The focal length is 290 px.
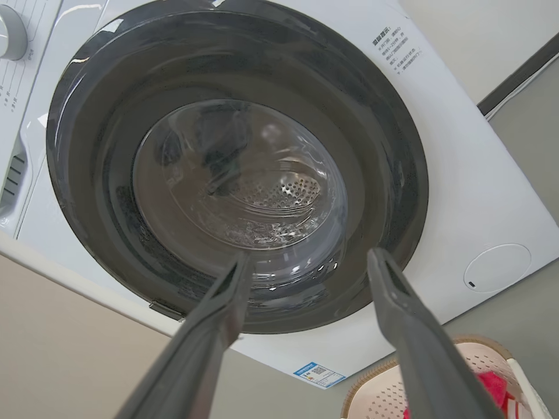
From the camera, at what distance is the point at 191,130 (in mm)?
390

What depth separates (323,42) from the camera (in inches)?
10.64

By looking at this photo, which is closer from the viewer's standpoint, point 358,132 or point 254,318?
point 358,132

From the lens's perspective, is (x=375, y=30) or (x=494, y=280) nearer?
(x=375, y=30)

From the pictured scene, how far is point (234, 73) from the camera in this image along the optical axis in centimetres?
30.6

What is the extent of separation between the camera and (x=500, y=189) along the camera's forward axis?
0.376 meters

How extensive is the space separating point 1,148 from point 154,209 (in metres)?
0.214

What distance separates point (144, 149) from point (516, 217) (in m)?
0.547

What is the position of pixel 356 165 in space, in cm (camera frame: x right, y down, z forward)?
(9.5, -5.4, 34.5)

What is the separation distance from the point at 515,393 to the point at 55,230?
0.727m

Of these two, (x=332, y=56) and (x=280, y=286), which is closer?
(x=332, y=56)

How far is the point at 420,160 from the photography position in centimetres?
33.1

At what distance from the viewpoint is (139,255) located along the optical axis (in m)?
0.474

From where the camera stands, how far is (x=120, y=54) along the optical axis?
301 mm

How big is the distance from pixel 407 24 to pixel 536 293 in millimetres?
483

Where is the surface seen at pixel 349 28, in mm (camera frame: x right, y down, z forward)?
(72, -187, 287)

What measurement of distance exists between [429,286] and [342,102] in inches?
14.85

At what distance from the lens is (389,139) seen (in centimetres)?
31.6

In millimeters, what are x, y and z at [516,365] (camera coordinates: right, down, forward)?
(276, 183, 302)

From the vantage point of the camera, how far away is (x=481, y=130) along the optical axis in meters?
0.332

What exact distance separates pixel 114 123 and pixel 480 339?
54.2 centimetres
